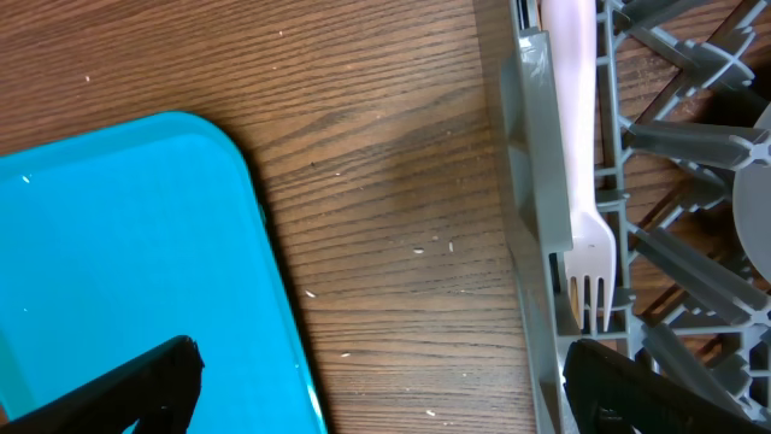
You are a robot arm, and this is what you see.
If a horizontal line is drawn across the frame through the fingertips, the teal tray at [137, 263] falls above it.
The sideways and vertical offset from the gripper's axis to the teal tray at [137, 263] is 18 cm to the left and 8 cm down.
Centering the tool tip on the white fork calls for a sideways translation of 8 cm to the right.
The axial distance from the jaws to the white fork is 11 cm.
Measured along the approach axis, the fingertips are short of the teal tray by 17 cm.
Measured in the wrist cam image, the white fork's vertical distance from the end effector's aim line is 8 cm up.
